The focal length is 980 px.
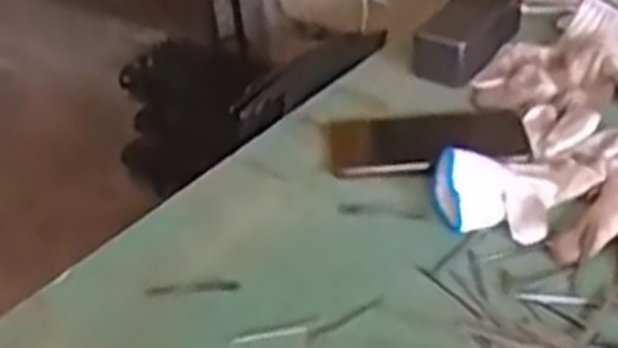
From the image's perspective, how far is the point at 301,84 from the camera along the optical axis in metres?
0.91

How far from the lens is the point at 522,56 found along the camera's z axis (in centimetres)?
93.4

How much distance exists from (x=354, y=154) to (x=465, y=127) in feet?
0.34

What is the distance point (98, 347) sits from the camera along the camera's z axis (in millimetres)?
675

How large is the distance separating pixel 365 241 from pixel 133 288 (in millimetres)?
178

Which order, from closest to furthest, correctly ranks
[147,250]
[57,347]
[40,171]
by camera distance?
1. [57,347]
2. [147,250]
3. [40,171]

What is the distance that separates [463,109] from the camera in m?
0.89

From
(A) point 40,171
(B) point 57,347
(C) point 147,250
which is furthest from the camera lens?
(A) point 40,171

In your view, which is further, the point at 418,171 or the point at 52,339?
the point at 418,171

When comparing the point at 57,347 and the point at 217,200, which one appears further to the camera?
the point at 217,200

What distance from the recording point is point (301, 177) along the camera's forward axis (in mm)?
815

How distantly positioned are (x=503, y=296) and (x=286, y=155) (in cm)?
23.6

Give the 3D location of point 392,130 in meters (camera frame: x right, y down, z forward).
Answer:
(0.073, -0.038, 0.863)

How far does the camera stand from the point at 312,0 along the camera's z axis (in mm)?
1573

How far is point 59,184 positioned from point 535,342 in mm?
1322

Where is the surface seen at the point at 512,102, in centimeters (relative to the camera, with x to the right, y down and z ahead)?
(18.5, -6.5, 89.6)

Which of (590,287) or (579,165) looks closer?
(590,287)

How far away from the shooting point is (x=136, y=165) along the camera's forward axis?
1850 millimetres

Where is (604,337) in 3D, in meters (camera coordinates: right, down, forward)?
(0.196, 0.108, 0.653)

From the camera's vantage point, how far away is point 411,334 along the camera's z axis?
0.66 metres

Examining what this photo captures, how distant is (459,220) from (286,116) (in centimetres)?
20.8

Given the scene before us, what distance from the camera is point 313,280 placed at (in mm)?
713

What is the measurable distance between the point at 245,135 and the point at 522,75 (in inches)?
10.34
